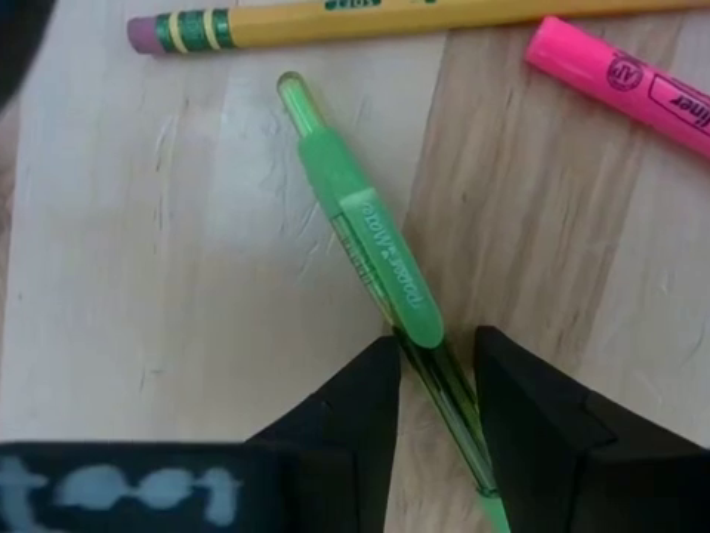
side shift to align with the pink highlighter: right by 1.5 inches
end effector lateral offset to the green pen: left by 0.6 inches
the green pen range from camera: 3.1 inches
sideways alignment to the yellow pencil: left by 0.6 inches
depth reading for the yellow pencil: 3.0 inches
